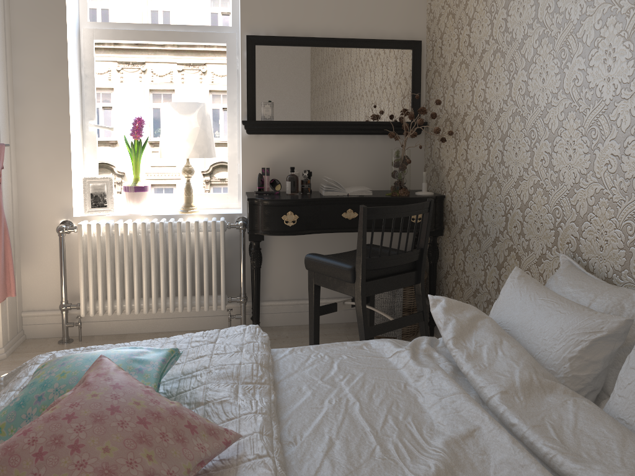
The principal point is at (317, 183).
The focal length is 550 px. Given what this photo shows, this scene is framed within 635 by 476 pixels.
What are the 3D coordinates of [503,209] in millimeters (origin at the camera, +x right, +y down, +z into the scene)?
(822, 118, 2412)

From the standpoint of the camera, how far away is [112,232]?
9.96 ft

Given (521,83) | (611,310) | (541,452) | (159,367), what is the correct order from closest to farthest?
(541,452) < (159,367) < (611,310) < (521,83)

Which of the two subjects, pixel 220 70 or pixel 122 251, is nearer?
pixel 122 251

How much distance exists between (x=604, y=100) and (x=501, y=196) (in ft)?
2.48

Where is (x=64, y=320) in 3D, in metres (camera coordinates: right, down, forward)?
(-1.41, 0.76, 3.04)

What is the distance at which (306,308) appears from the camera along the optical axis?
3.35 m

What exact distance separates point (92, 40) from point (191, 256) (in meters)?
1.43

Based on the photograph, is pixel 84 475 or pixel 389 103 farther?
pixel 389 103

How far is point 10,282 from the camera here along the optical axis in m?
2.83

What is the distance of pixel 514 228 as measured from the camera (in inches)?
91.6

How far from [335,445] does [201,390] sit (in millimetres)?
347

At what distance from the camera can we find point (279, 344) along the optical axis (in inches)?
119

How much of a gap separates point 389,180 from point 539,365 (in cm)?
185

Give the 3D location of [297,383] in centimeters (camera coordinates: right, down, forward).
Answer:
(-5, 54, 147)

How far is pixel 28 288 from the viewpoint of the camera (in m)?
3.10

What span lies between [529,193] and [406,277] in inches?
27.0

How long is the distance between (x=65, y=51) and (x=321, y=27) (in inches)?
57.0

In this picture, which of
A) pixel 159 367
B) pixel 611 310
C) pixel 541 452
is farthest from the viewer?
pixel 611 310

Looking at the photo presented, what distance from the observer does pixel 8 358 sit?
283 centimetres

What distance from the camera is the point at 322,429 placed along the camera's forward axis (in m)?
1.24

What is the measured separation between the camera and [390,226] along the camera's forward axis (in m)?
2.99

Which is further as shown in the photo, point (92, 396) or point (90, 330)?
point (90, 330)
